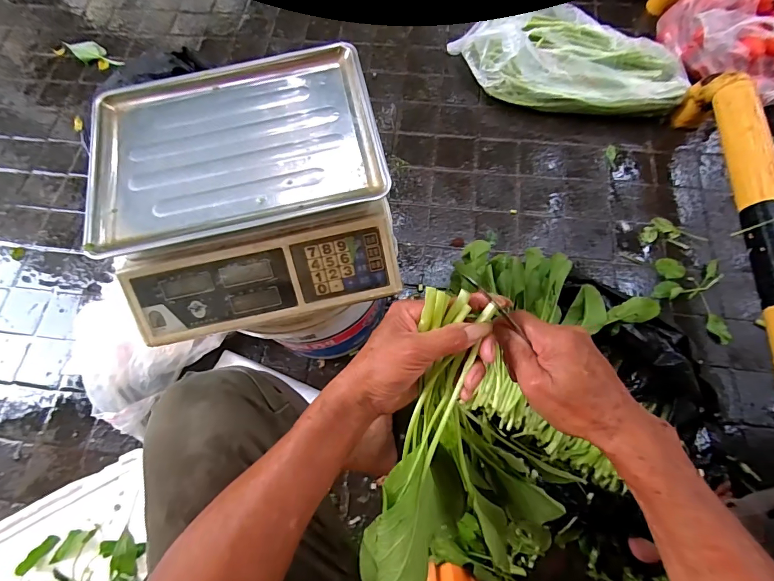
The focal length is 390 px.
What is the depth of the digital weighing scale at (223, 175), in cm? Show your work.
Edge pixels: (82, 239), (391, 181)
Physical size: about 39.6 cm
Size in pixels = sqrt((391 - 82)^2 + (239 - 181)^2) = 314 px
Distance from the camera = focal length * physical size / size in pixels = 390 * 39.6 / 314 = 49.2 cm
